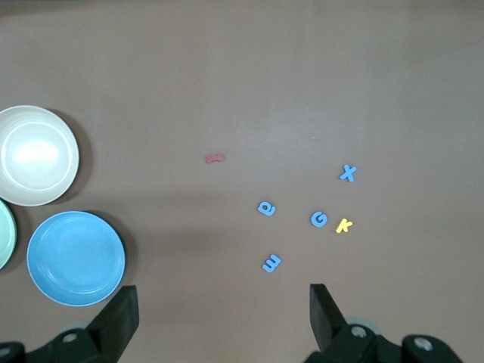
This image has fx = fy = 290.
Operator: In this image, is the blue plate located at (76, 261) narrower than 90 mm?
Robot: No.
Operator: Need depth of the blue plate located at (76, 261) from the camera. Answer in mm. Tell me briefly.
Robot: The camera is 609 mm from the blue plate located at (76, 261).
